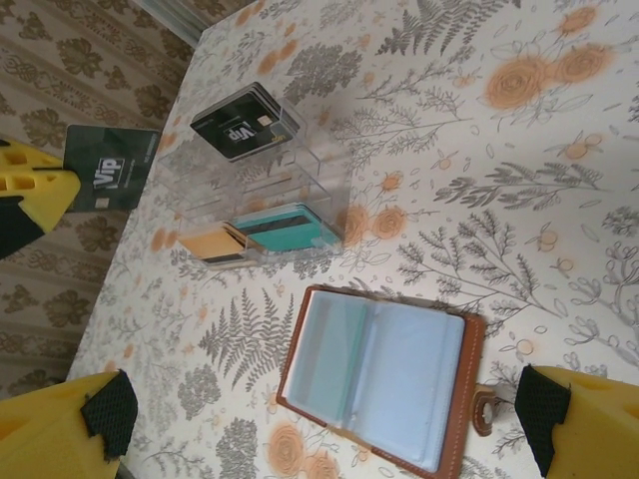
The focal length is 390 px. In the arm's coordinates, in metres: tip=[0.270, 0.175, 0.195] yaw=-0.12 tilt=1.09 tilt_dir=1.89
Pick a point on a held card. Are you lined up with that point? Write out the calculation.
Held card: at (110, 168)
Spot straight below the gripper: (529, 416)
Offset right in the picture: about -0.181 m
Offset up in the picture: about 0.157 m
Picture right, in the arm's axes = (cos(yaw), sin(yaw)) = (cos(-0.12), sin(-0.12)) = (0.993, -0.120)
Picture up, in the arm's axes = (-sin(yaw), cos(yaw)) = (0.120, 0.993)
Move = offset right * picture right + offset up * picture up = -0.181 * (0.993, -0.120) + 0.157 * (0.120, 0.993) = (-0.161, 0.178) m
Target = tip + move = (0.270, 0.175) + (-0.161, 0.178) = (0.109, 0.353) m
Distance to move = sqrt((-0.161)^2 + 0.178^2) = 0.240 m
Lined up (within 0.02 m)? 0.240 >= 0.02, so no
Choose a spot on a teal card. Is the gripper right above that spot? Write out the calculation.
Teal card: at (285, 228)
Spot straight below the gripper: (529, 416)
Offset right in the picture: about -0.154 m
Offset up in the picture: about 0.162 m
Picture right, in the arm's axes = (cos(yaw), sin(yaw)) = (cos(-0.12), sin(-0.12)) = (0.993, -0.120)
Picture up, in the arm's axes = (-sin(yaw), cos(yaw)) = (0.120, 0.993)
Move = offset right * picture right + offset up * picture up = -0.154 * (0.993, -0.120) + 0.162 * (0.120, 0.993) = (-0.133, 0.179) m
Target = tip + move = (0.270, 0.175) + (-0.133, 0.179) = (0.137, 0.354) m
Distance to move = sqrt((-0.133)^2 + 0.179^2) = 0.223 m
Lined up (within 0.02 m)? 0.223 >= 0.02, so no
